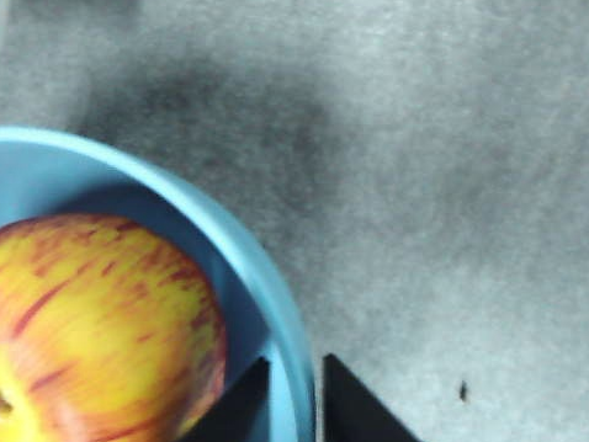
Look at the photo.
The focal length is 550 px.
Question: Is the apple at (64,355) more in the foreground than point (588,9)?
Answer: yes

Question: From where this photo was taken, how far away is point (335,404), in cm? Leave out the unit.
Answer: 9.8

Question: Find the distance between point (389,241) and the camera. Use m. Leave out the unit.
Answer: 0.149

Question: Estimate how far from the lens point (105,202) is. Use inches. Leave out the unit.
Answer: 5.5

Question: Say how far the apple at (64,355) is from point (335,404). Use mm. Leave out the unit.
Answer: 50

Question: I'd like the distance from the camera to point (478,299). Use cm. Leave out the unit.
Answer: 14.6

